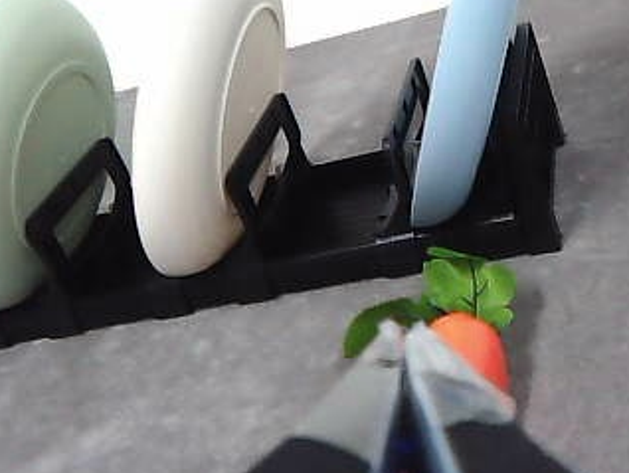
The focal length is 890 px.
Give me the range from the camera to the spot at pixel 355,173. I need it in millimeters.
Roughly 568 millimeters

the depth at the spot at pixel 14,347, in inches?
Roughly 22.7 inches

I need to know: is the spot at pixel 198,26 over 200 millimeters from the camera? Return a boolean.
True

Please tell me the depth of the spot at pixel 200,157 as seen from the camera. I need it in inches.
Roughly 17.4 inches

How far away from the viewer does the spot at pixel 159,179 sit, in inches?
Roughly 17.1 inches

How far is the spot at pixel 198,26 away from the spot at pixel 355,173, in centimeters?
Roughly 17.6 centimeters

